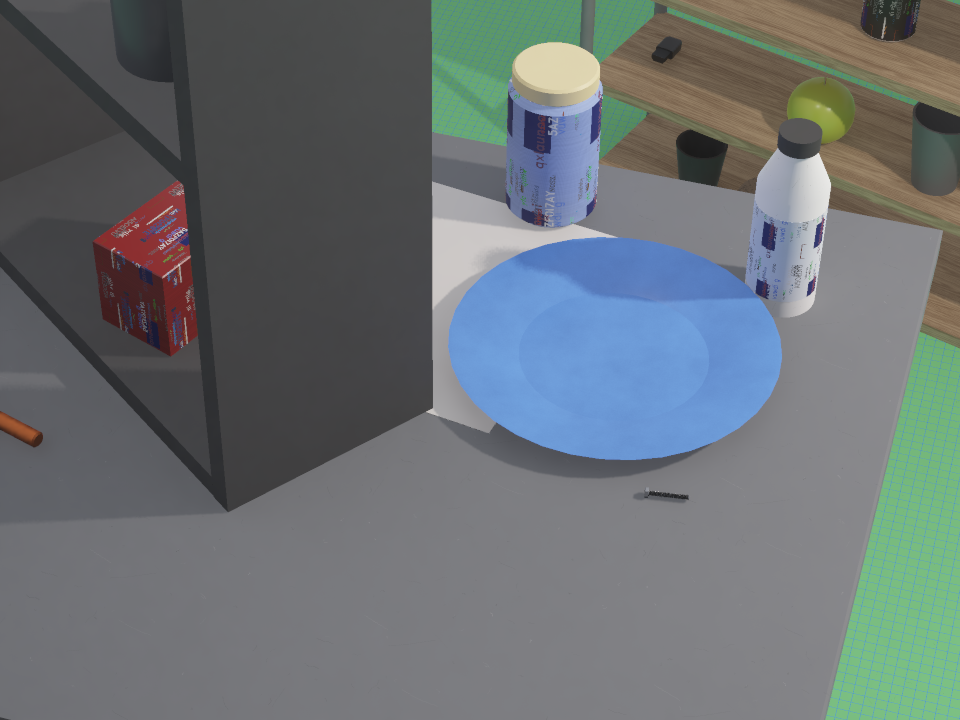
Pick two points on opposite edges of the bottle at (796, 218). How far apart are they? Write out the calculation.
Actual span ≈ 5.1 cm
Edge pixels: (753, 212), (825, 222)
Span in the image = √((825 - 753)² + (222 - 212)²) = 73 px
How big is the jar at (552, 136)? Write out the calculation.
Actual span ≈ 13.9 cm
Edge pixels: (549, 227), (557, 42)
Span in the image = √((557 - 549)² + (227 - 42)²) = 185 px
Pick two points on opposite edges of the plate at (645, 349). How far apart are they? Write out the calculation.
Actual span ≈ 23.4 cm
Edge pixels: (449, 338), (781, 358)
Span in the image = √((781 - 449)² + (358 - 338)²) = 333 px
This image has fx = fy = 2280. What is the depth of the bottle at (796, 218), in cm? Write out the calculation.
Distance = focal length · actual span / span in the image = 2280 · 5.1 / 73 = 159.3 cm
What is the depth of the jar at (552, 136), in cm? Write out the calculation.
Distance = focal length · actual span / span in the image = 2280 · 13.9 / 185 = 171.3 cm
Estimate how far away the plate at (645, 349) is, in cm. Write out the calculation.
Distance = focal length · actual span / span in the image = 2280 · 23.4 / 333 = 160.2 cm
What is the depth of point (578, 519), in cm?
150.4
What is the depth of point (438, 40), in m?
3.296
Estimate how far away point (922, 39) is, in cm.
270.3
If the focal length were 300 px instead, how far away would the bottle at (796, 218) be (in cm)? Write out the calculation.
Distance = focal length · actual span / span in the image = 300 · 5.1 / 73 = 21.0 cm
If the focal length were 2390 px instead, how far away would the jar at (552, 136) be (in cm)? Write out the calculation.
Distance = focal length · actual span / span in the image = 2390 · 13.9 / 185 = 179.6 cm
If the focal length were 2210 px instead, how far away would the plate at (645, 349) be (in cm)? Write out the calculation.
Distance = focal length · actual span / span in the image = 2210 · 23.4 / 333 = 155.3 cm
